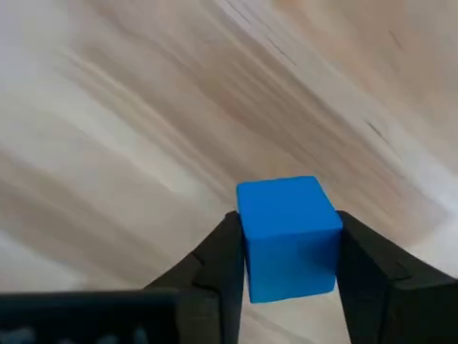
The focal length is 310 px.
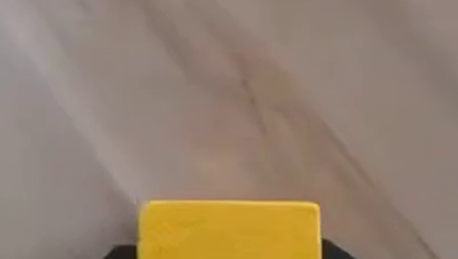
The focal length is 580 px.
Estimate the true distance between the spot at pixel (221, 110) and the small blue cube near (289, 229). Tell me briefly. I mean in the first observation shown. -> My estimate is 0.059 m.
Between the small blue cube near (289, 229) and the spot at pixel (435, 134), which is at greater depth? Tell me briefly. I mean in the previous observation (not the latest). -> The more distant is the spot at pixel (435, 134).
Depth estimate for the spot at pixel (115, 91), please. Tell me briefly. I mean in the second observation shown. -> About 0.132 m.
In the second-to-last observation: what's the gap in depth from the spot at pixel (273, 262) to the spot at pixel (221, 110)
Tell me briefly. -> Roughly 0.034 m farther from the camera.
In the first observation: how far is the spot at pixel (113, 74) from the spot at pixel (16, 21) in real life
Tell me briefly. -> My estimate is 0.038 m.
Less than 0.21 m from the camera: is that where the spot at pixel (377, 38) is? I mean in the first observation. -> Yes
